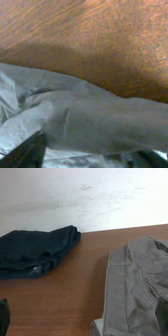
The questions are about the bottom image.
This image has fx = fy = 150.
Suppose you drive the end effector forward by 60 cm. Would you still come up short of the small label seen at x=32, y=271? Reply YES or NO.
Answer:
NO
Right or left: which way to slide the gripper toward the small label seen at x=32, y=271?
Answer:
left
